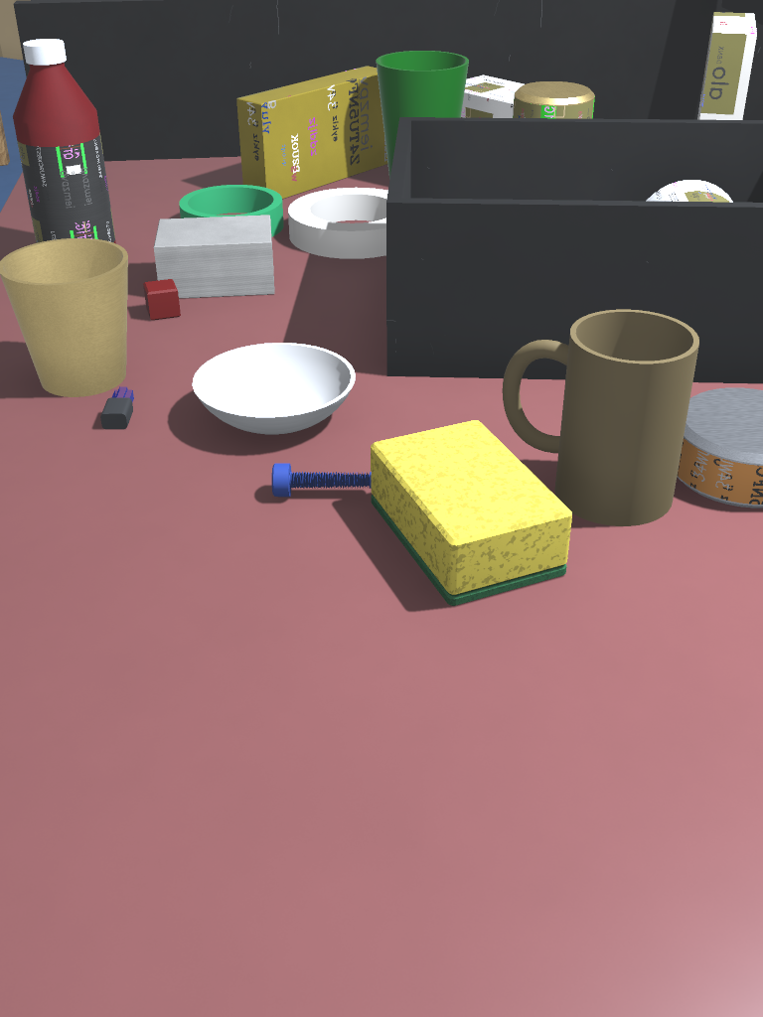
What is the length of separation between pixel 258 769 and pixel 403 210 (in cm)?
37.8

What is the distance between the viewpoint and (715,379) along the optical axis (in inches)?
29.18

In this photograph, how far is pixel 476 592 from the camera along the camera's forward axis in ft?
1.797

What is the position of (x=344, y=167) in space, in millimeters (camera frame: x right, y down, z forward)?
(-37, -340, 1105)

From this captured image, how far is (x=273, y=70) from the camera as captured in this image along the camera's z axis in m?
1.261

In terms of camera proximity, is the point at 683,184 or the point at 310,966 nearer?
the point at 310,966

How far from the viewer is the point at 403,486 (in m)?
0.569

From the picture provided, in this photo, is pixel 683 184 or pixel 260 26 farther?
pixel 260 26

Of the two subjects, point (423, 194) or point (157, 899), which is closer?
point (157, 899)

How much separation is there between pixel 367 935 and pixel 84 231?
0.668 m

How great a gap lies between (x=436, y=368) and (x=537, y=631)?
0.268 metres

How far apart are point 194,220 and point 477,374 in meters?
0.290

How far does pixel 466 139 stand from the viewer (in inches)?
33.45

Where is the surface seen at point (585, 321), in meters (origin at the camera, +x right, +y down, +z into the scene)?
(0.109, -0.100, 0.594)

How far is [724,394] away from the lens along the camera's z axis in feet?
2.148

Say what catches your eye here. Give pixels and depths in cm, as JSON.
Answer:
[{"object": "mug", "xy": [614, 412], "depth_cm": 56.7}]

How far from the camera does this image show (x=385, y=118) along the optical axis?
1051 millimetres

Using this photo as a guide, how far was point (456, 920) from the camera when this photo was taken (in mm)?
399
